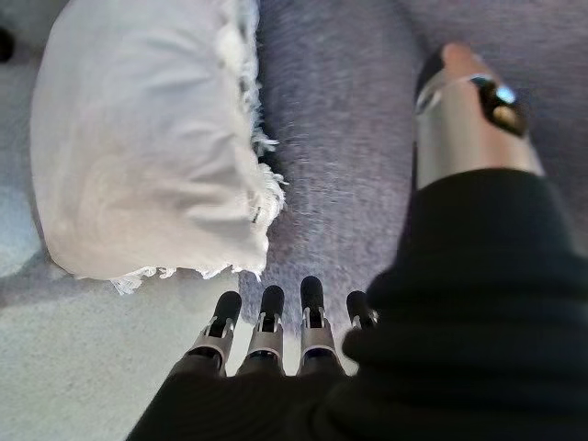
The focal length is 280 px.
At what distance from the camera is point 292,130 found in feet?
0.904

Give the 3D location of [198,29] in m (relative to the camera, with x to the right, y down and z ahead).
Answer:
(-0.072, -0.150, 0.215)

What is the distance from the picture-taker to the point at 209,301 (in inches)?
21.46

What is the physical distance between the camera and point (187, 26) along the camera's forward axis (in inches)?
8.37

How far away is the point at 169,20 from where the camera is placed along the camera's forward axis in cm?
21.0

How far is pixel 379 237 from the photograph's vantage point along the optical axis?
1.056 ft

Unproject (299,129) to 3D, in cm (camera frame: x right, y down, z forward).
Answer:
(0.7, -9.4, 27.5)

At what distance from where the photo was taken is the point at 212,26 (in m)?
0.220

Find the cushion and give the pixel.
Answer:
(148,148)

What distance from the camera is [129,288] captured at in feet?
1.453

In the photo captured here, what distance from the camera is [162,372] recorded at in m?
0.476
